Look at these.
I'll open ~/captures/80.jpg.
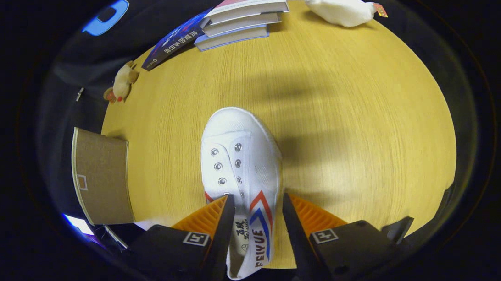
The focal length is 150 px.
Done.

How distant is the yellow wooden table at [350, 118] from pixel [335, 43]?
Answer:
171 millimetres
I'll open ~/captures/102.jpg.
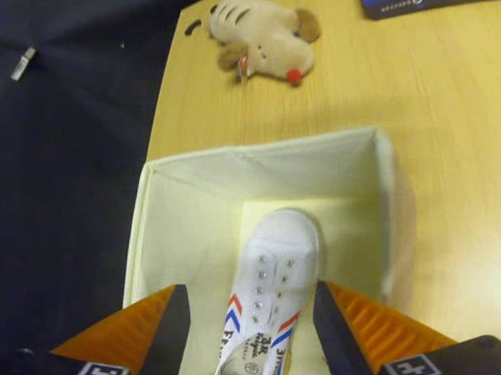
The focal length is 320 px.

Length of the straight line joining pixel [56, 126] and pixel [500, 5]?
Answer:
989 millimetres
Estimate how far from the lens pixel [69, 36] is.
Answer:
695 millimetres
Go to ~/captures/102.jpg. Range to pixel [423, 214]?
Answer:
293 millimetres
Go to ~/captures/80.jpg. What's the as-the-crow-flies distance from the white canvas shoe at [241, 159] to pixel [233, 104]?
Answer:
114 millimetres
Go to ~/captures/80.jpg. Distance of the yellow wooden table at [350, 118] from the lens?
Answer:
157 millimetres
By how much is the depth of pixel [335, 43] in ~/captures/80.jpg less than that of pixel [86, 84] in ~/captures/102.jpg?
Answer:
631 millimetres
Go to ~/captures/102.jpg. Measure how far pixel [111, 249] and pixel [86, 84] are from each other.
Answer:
547 millimetres
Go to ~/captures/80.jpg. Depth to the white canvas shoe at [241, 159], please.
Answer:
145 millimetres
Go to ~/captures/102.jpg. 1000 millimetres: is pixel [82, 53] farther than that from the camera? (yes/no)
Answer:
No
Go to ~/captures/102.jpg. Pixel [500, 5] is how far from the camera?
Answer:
260 millimetres
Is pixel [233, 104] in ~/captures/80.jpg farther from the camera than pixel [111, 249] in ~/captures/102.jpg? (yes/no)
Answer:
No
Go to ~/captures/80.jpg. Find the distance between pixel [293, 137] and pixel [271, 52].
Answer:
176 millimetres
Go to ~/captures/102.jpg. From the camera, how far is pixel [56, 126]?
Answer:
748 millimetres
